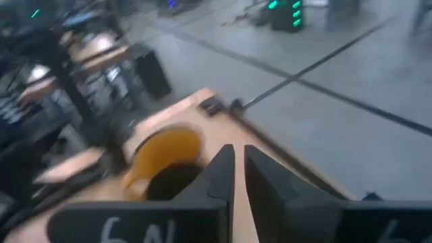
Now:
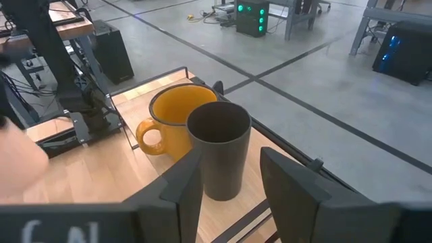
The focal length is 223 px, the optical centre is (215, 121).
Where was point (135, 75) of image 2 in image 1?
[174, 89]
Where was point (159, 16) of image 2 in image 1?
[196, 26]
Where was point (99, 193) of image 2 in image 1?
hidden
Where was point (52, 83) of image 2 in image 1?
[103, 106]
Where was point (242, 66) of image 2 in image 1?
[279, 66]
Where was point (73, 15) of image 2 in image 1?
[111, 45]
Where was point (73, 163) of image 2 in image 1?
[98, 197]
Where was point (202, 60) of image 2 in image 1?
[237, 65]
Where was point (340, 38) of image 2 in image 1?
[396, 16]
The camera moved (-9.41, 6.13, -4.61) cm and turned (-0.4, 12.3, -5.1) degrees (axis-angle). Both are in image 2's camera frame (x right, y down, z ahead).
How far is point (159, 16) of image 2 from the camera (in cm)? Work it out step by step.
In image 1: (196, 26)
Lens distortion: small
Without the rotation = (196, 26) rotated by (0.4, -12.3, 5.1) degrees = (155, 17)
Shift in x = 155 - 159 = -4 px, too small to triangulate
Depth by eye: about 423.1 cm
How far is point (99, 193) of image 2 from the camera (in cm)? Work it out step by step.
In image 1: hidden, so can't triangulate
Depth by eye: about 50.8 cm
